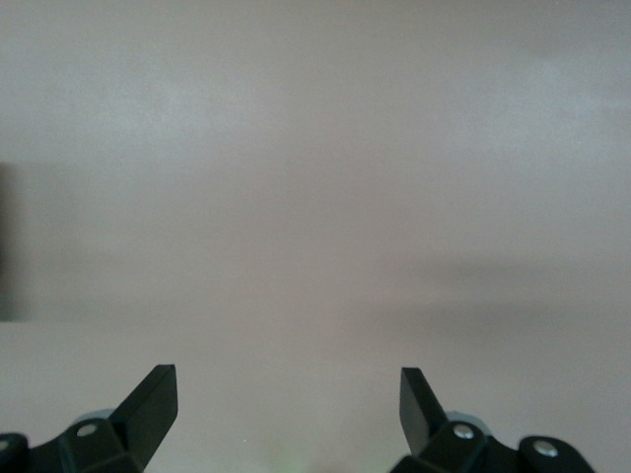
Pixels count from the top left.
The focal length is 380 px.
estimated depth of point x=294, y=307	59.1 cm
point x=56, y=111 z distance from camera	54.9 cm
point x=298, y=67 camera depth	53.3 cm
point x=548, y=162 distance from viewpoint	54.9 cm
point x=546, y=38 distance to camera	52.2 cm
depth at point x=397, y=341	59.8 cm
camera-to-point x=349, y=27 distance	52.3 cm
